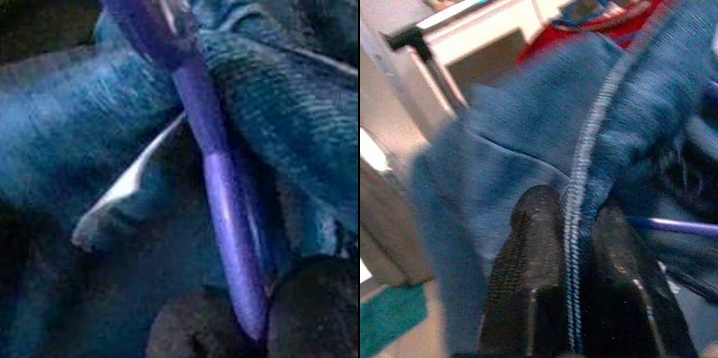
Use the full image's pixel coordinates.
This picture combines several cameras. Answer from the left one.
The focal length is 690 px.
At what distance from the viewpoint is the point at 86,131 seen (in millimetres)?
107

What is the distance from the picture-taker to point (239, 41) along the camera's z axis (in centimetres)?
9.4

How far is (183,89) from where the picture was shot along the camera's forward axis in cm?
8.9

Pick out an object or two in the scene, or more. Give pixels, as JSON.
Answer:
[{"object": "purple hanger", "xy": [215, 198]}]

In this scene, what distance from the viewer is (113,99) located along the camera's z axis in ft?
0.34

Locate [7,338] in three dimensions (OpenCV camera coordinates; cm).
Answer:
(-3.1, 2.9, 12.3)

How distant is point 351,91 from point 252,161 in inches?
0.70

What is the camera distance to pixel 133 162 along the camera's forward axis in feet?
0.35

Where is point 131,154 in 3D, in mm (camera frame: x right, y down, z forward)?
(-7, -4, 107)

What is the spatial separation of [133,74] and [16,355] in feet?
0.19

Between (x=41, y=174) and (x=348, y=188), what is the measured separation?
0.05 meters

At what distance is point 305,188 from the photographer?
90 millimetres

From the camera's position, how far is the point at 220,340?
75 millimetres

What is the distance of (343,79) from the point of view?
0.09m
